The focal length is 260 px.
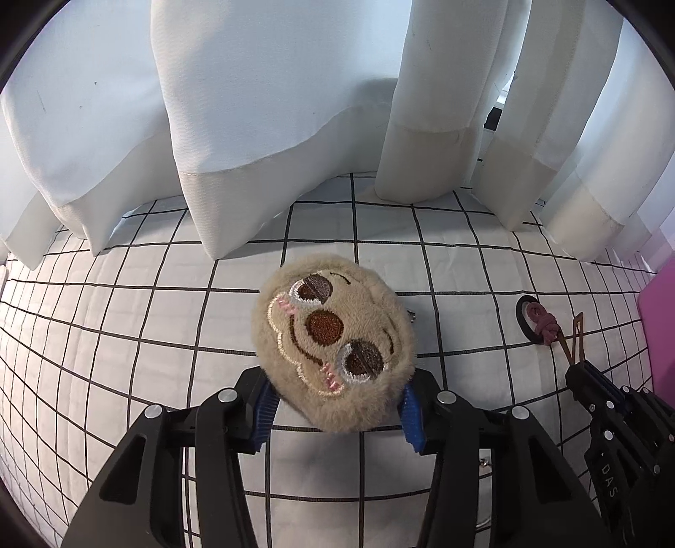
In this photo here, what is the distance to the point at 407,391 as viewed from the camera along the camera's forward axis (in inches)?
3.41

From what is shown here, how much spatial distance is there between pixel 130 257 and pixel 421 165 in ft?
0.79

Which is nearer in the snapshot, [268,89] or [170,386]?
[268,89]

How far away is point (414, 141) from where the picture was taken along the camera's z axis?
146mm

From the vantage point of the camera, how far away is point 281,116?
0.11 m

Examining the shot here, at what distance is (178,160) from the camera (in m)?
0.11

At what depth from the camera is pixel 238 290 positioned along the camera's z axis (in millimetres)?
153

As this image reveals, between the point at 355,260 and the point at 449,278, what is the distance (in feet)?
0.21

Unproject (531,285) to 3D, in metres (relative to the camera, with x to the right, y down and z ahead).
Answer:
(0.152, 0.002, 0.163)

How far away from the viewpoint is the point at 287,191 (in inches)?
6.46

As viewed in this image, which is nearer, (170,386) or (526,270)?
(170,386)

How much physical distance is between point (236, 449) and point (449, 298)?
14.4cm

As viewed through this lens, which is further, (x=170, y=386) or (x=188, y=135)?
(x=170, y=386)

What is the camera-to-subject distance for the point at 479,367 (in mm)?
132

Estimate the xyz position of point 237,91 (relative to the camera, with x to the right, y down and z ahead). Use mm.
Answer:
(-44, -83, 83)

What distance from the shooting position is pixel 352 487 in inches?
3.91

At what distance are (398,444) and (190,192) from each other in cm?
17.5

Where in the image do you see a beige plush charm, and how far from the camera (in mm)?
[333,337], 89 mm

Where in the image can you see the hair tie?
[536,321]
